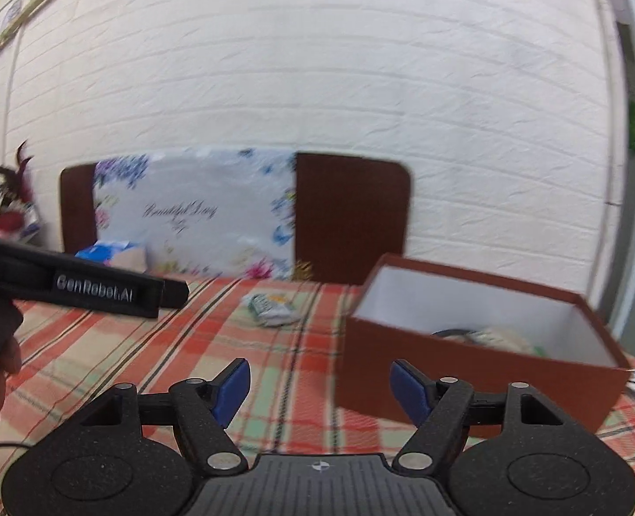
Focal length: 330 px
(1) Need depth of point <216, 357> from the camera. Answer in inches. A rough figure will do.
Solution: Approx. 14 inches.
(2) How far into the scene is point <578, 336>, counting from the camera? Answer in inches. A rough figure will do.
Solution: Approx. 12 inches.
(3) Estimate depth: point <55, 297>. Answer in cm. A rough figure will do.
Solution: Approx. 9 centimetres.
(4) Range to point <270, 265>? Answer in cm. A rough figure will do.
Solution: Approx. 62 centimetres.
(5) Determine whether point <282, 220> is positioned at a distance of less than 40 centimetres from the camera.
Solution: No.
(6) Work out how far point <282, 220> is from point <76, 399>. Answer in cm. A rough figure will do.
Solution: Approx. 45 centimetres.
